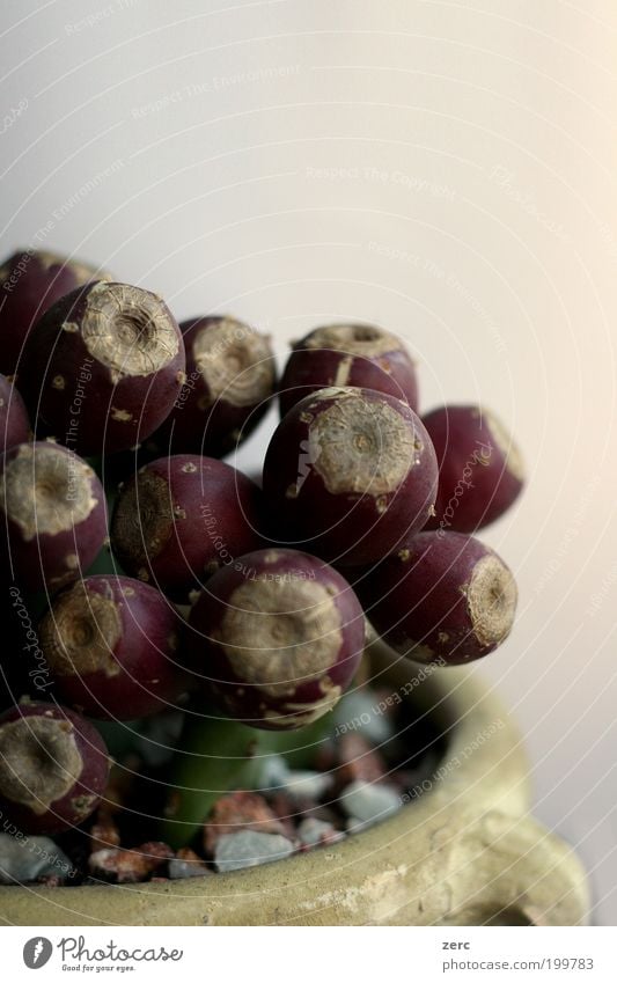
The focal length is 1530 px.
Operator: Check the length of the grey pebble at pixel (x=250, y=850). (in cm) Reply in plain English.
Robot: About 1.2 cm, I think.
